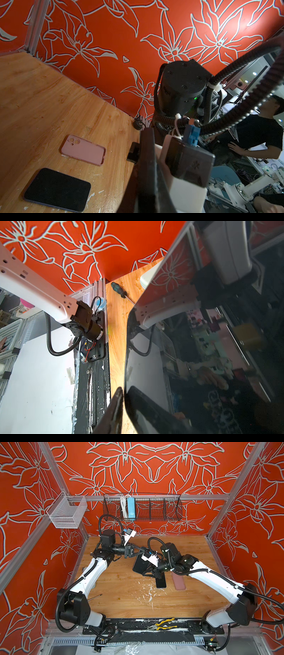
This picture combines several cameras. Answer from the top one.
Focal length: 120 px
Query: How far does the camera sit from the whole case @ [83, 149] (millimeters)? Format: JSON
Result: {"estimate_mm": 443}
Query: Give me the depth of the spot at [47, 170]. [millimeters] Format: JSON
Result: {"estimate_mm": 336}
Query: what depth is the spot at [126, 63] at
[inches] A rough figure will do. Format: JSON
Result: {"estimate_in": 27}
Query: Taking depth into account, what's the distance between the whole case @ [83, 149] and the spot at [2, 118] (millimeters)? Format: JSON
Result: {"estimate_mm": 244}
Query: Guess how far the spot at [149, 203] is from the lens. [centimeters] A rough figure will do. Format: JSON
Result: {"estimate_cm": 6}
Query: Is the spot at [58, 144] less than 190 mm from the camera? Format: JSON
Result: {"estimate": false}
